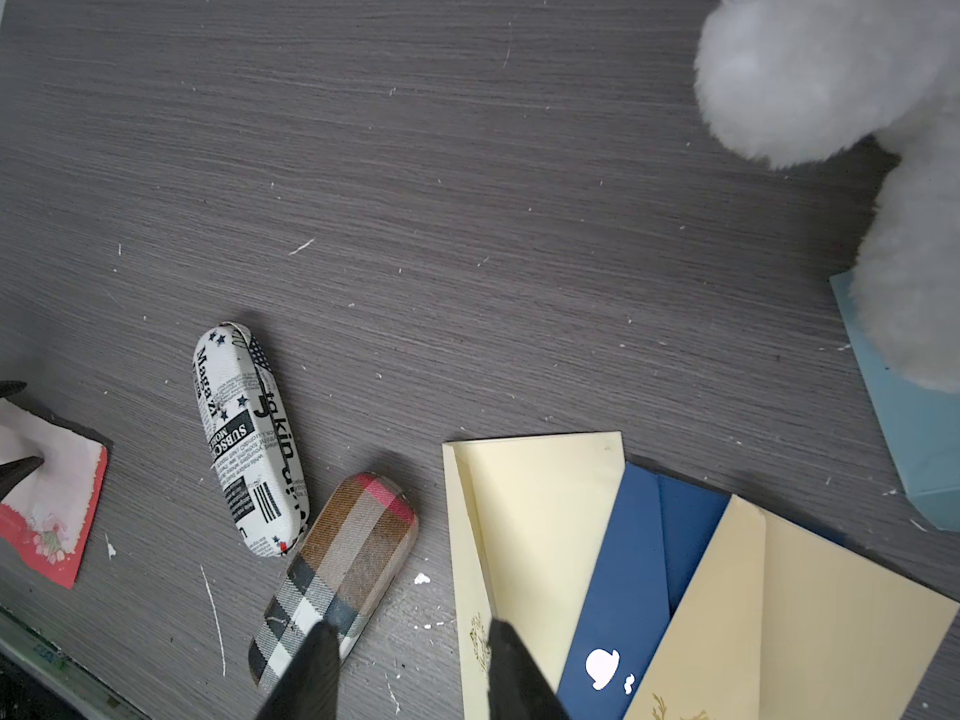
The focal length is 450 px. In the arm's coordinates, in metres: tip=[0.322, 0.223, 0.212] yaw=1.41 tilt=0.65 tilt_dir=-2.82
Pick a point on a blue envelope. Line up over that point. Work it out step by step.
Blue envelope: pixel (665, 515)
Where the gripper would land: (528, 508)
Gap right in the picture ~ 0.076 m
Gap up in the picture ~ 0.001 m
Picture right, in the arm's axes = (cos(yaw), sin(yaw)) = (cos(1.41), sin(1.41)) = (0.160, 0.987)
Picture up, in the arm's axes = (-sin(yaw), cos(yaw)) = (-0.987, 0.160)
Move = gap right * picture right + gap up * picture up = 0.076 * (0.160, 0.987) + 0.001 * (-0.987, 0.160) = (0.011, 0.075) m
Goal = tip + move = (0.322, 0.223) + (0.011, 0.075) = (0.333, 0.298) m
Length of the move = sqrt(0.011**2 + 0.075**2) = 0.076 m
Lined up before the move (within 0.02 m)? 0.076 >= 0.02, so no
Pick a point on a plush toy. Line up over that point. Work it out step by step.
Plush toy: pixel (946, 67)
Where the gripper would land: (528, 508)
Gap right in the picture ~ 0.149 m
Gap up in the picture ~ 0.155 m
Picture right, in the arm's axes = (cos(yaw), sin(yaw)) = (cos(1.41), sin(1.41)) = (0.160, 0.987)
Picture up, in the arm's axes = (-sin(yaw), cos(yaw)) = (-0.987, 0.160)
Move = gap right * picture right + gap up * picture up = 0.149 * (0.160, 0.987) + 0.155 * (-0.987, 0.160) = (-0.129, 0.172) m
Goal = tip + move = (0.322, 0.223) + (-0.129, 0.172) = (0.193, 0.395) m
Length of the move = sqrt((-0.129)**2 + 0.172**2) = 0.215 m
Lined up before the move (within 0.02 m)? 0.215 >= 0.02, so no
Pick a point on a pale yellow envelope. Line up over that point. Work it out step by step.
Pale yellow envelope: pixel (803, 638)
Where the gripper would land: (528, 508)
Gap right in the picture ~ 0.136 m
Gap up in the picture ~ -0.053 m
Picture right, in the arm's axes = (cos(yaw), sin(yaw)) = (cos(1.41), sin(1.41)) = (0.160, 0.987)
Picture up, in the arm's axes = (-sin(yaw), cos(yaw)) = (-0.987, 0.160)
Move = gap right * picture right + gap up * picture up = 0.136 * (0.160, 0.987) + (-0.053) * (-0.987, 0.160) = (0.074, 0.126) m
Goal = tip + move = (0.322, 0.223) + (0.074, 0.126) = (0.396, 0.349) m
Length of the move = sqrt(0.074**2 + 0.126**2) = 0.146 m
Lined up before the move (within 0.02 m)? 0.146 >= 0.02, so no
